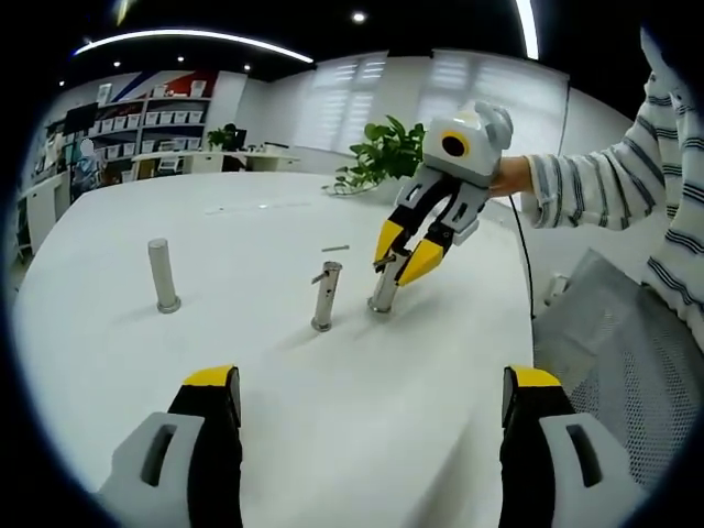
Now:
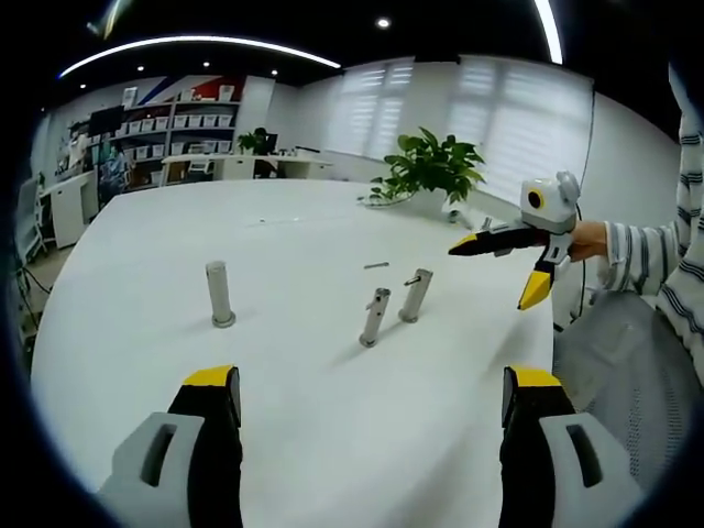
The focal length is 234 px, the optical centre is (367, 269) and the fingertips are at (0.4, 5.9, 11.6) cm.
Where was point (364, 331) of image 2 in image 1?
[316, 313]
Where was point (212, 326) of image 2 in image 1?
[157, 312]
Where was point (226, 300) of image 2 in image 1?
[170, 283]
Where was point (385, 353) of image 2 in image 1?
[340, 338]
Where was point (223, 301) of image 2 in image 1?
[167, 285]
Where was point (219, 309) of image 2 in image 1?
[163, 293]
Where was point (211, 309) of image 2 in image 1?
[156, 295]
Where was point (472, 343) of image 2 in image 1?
[442, 330]
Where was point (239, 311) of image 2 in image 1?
[185, 297]
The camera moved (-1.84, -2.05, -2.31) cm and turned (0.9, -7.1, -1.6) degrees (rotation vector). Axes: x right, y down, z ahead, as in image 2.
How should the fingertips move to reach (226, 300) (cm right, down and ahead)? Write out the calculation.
Same point in image 1: (170, 283)
Lens distortion: too large to triangulate
Estimated depth ~ 19.2 cm
Right of the camera ~ -13.4 cm
Down from the camera ~ 3.0 cm
Offset = (right, down, depth) - fingertips = (-13.4, 3.0, 19.2) - (0.4, 5.9, 11.6) = (-13.8, -2.9, 7.6) cm
Between the fingers? no
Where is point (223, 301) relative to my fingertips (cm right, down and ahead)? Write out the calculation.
Same point in image 1: (167, 285)
Lens distortion: too large to triangulate
Estimated depth ~ 18.8 cm
Right of the camera ~ -13.5 cm
Down from the camera ~ 3.1 cm
Offset = (right, down, depth) - fingertips = (-13.5, 3.1, 18.8) - (0.4, 5.9, 11.6) = (-13.9, -2.8, 7.2) cm
Between the fingers? no
